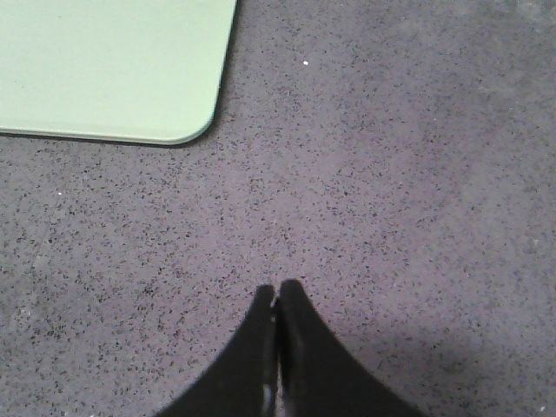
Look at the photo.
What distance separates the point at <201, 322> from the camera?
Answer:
28 cm
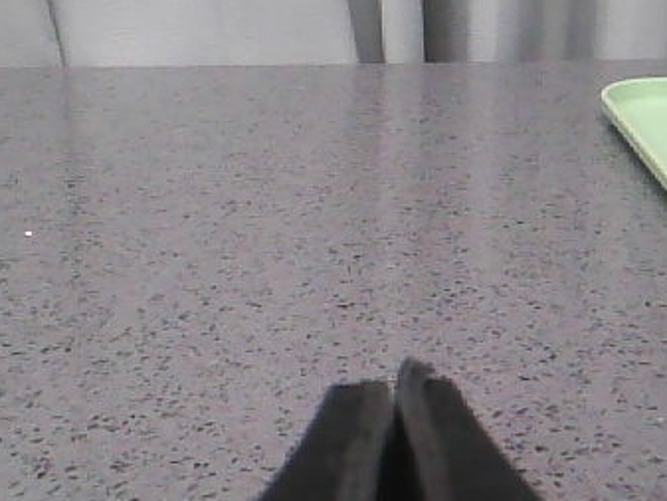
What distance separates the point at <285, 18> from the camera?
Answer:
62 cm
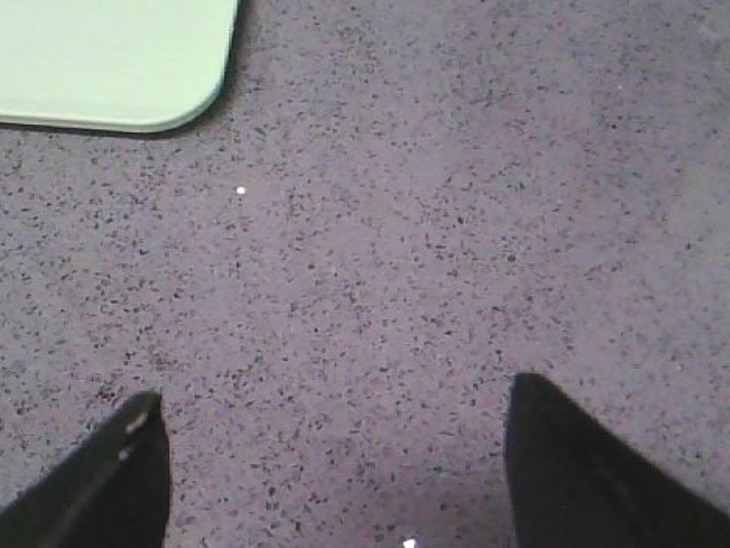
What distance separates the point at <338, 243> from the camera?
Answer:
32 cm
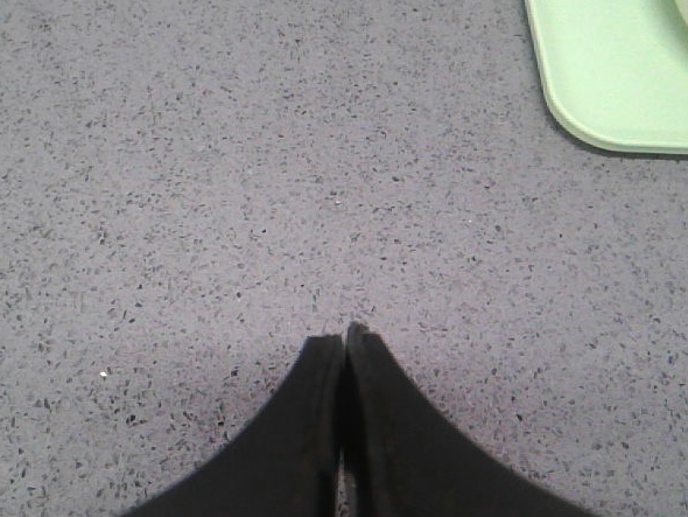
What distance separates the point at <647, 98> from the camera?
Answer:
31 cm
